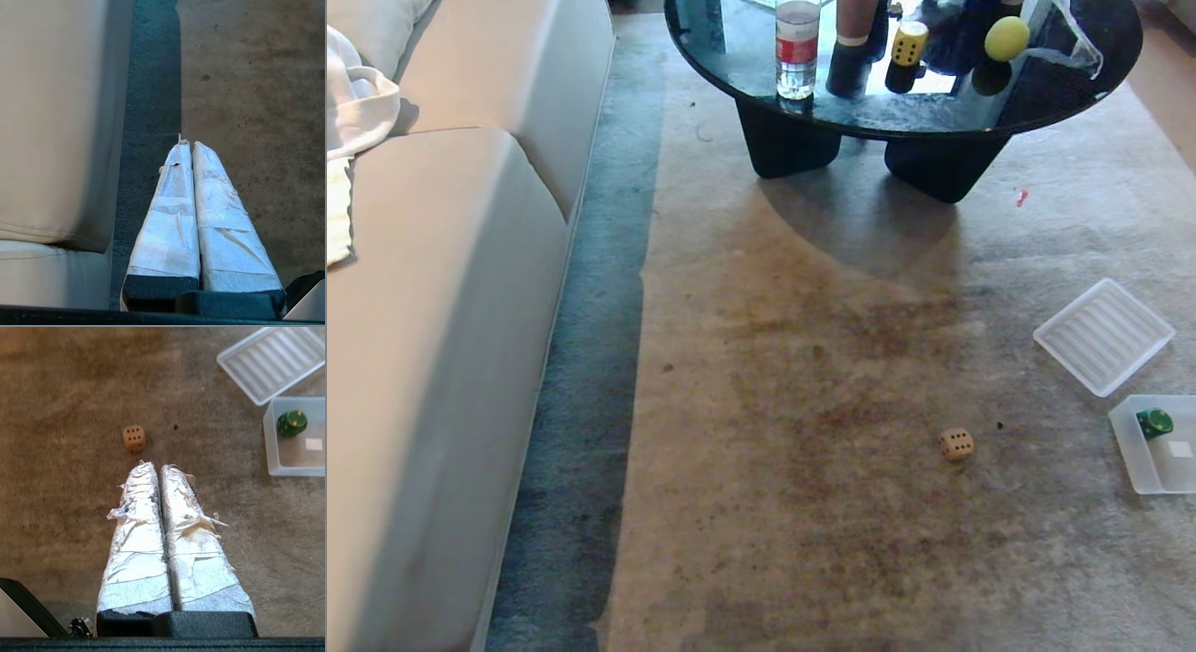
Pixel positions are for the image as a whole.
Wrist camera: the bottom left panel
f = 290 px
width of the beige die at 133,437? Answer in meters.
0.055 meters
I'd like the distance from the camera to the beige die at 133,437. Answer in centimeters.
Estimated at 70.4 centimeters.
